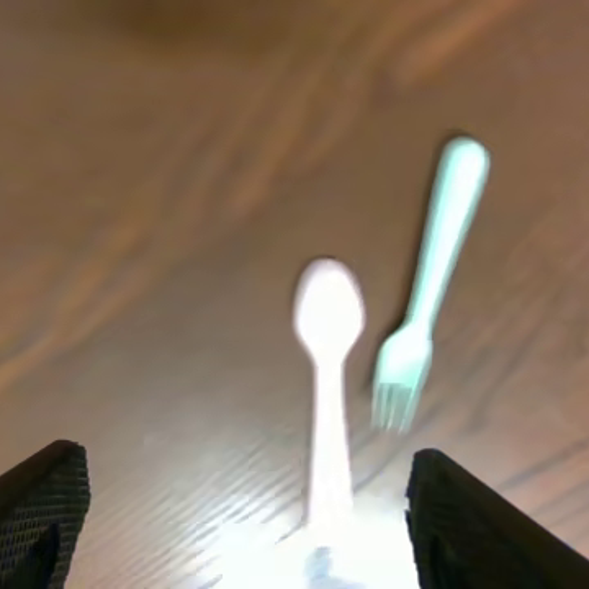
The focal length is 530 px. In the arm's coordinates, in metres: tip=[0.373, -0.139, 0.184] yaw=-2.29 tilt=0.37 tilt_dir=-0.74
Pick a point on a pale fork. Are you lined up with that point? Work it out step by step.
Pale fork: pixel (427, 280)
Going straight down, the gripper lands at: (243, 333)
Error right in the image ≈ 0.100 m
Error up in the image ≈ 0.030 m
Image right, in the arm's axes = (cos(yaw), sin(yaw)) = (cos(-2.29), sin(-2.29)) = (-0.659, -0.752)
Image up, in the arm's axes = (-sin(yaw), cos(yaw)) = (0.752, -0.659)
Move = error right × image right + error up × image up = 0.100 × (-0.659, -0.752) + 0.030 × (0.752, -0.659) = (-0.043, -0.095) m
Target = tip + move = (0.373, -0.139) + (-0.043, -0.095) = (0.330, -0.234) m
Distance to move = √((-0.043)² + (-0.095)²) = 0.104 m
Lined up (within 0.02 m)? 0.104 ≥ 0.02, so no
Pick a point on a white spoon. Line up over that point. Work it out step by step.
White spoon: pixel (328, 377)
Going straight down, the gripper lands at: (243, 333)
Error right in the image ≈ 0.048 m
Error up in the image ≈ -0.024 m
Image right, in the arm's axes = (cos(yaw), sin(yaw)) = (cos(-2.29), sin(-2.29)) = (-0.659, -0.752)
Image up, in the arm's axes = (-sin(yaw), cos(yaw)) = (0.752, -0.659)
Move = error right × image right + error up × image up = 0.048 × (-0.659, -0.752) + (-0.024) × (0.752, -0.659) = (-0.050, -0.020) m
Target = tip + move = (0.373, -0.139) + (-0.050, -0.020) = (0.323, -0.159) m
Distance to move = √((-0.050)² + (-0.020)²) = 0.054 m
Lined up to begin with (within 0.02 m)? 0.054 ≥ 0.02, so no
